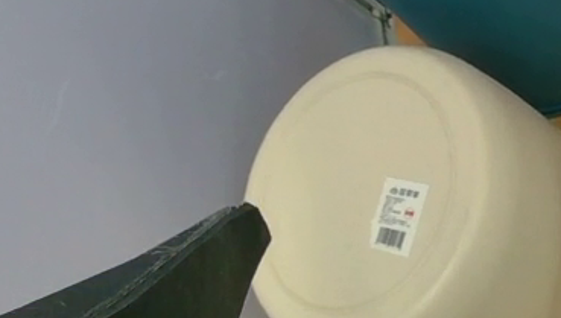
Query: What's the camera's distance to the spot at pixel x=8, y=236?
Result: 16.3 in
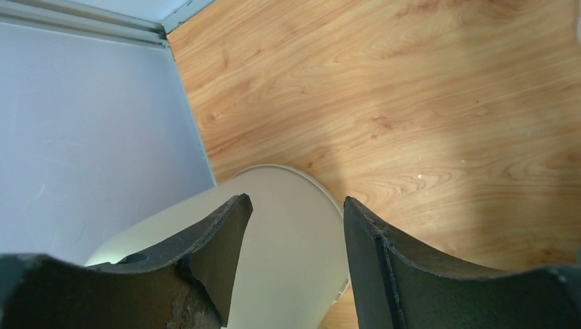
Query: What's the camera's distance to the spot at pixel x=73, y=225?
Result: 13.9 in
